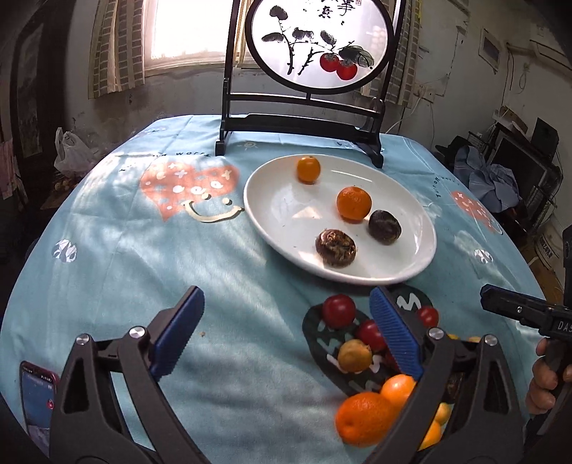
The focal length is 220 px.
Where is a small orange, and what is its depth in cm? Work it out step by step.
Position in the image: (308, 170)
Edges: (308, 156), (308, 184)
Size in pixels = 184 - 156 = 28 px
Physical size ≈ 4.3 cm
Distance from the camera = focal length × physical size / size in pixels = 220 × 4.3 / 28 = 33.8 cm
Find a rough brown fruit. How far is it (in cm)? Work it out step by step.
Position in the image: (335, 247)
Edges: (319, 234), (351, 263)
Size in pixels = √((351 - 319)² + (263 - 234)²) = 43 px
Physical size ≈ 4.3 cm
Distance from the camera = focal length × physical size / size in pixels = 220 × 4.3 / 43 = 22.0 cm
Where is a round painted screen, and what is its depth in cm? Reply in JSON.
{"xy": [318, 43], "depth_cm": 32.4}
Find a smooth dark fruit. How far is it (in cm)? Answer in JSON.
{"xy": [384, 227], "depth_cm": 24.4}
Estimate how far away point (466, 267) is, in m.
0.24
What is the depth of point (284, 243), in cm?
23.4
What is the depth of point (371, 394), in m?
0.11
